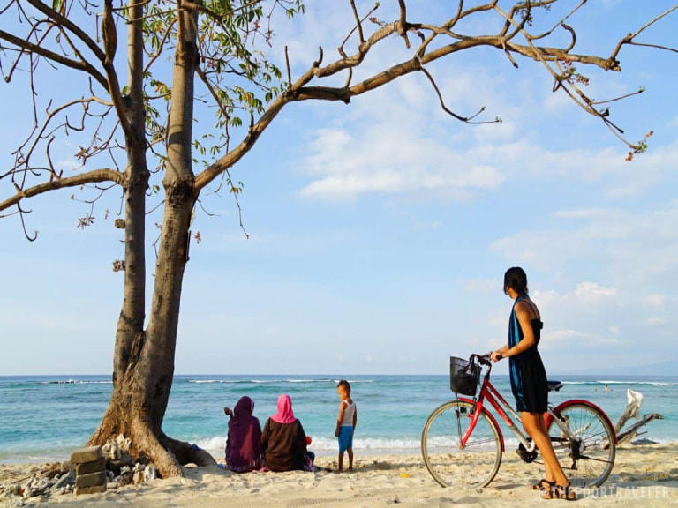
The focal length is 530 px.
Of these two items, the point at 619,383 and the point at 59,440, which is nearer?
the point at 59,440

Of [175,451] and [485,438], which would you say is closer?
[485,438]

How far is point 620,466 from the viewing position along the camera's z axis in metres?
6.53

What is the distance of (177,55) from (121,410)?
424cm

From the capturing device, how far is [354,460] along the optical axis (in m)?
8.67

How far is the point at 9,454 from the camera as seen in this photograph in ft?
38.2

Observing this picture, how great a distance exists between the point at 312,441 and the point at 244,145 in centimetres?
929

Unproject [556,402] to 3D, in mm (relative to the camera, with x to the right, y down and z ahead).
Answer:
(10578, 7231, 26000)

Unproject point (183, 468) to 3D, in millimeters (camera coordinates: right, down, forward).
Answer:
(-1578, 2177, 5418)

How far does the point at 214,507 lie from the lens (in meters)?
4.06

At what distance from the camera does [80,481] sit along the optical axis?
467 centimetres

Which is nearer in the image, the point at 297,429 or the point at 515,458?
the point at 297,429

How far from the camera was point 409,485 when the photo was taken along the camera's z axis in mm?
5000

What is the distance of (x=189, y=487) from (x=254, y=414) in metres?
15.5

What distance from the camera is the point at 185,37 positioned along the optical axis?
256 inches

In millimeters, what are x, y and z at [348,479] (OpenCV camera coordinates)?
(94, 2285, 5418)

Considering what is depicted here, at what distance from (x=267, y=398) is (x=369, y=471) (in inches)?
849

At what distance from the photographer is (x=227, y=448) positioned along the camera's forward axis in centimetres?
631

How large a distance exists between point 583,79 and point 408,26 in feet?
5.71

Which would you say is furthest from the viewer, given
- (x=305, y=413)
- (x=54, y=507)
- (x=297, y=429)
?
(x=305, y=413)

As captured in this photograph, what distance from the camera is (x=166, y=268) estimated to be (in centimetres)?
607

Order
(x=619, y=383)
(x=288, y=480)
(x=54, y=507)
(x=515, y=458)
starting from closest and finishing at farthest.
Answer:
1. (x=54, y=507)
2. (x=288, y=480)
3. (x=515, y=458)
4. (x=619, y=383)

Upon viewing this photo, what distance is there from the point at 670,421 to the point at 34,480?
18.2 metres
